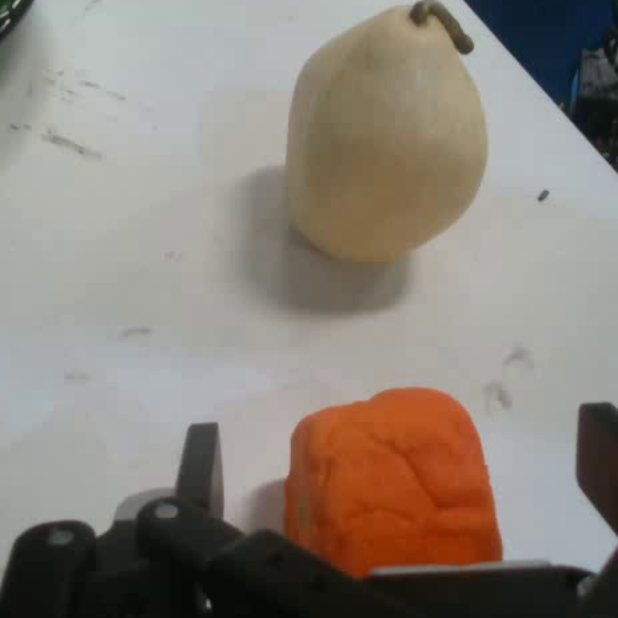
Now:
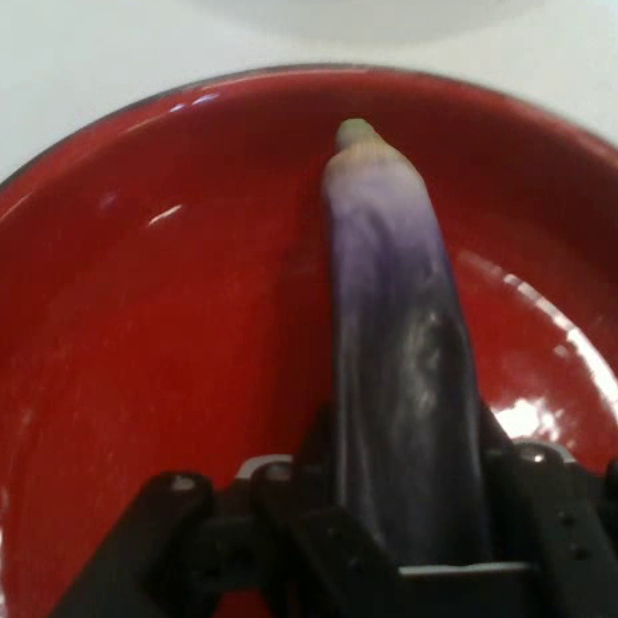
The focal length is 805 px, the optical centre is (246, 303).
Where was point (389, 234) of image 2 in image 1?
out of view
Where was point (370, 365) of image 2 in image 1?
out of view
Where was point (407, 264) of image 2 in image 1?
out of view
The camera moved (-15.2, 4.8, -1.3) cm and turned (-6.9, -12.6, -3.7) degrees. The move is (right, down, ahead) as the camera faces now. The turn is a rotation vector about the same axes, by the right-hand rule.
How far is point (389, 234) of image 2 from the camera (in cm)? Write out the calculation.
Same point in image 1: out of view, so can't triangulate
Depth ~ 17.8 cm
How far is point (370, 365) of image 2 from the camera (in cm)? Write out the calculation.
Same point in image 1: out of view, so can't triangulate
Depth ~ 16.3 cm
